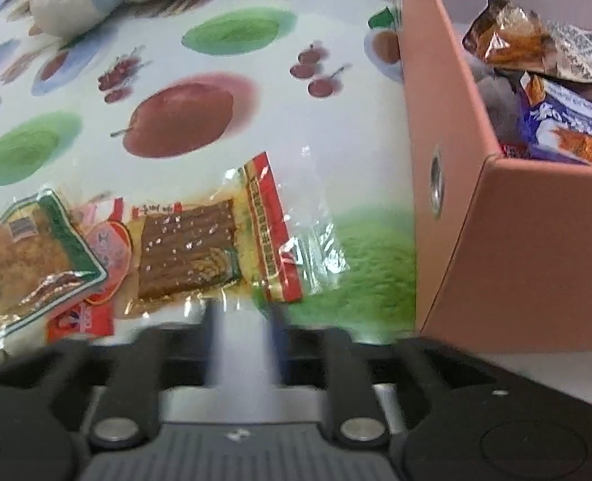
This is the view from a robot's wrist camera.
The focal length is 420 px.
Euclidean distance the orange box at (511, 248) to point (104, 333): 18.7 cm
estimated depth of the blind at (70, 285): not in this picture
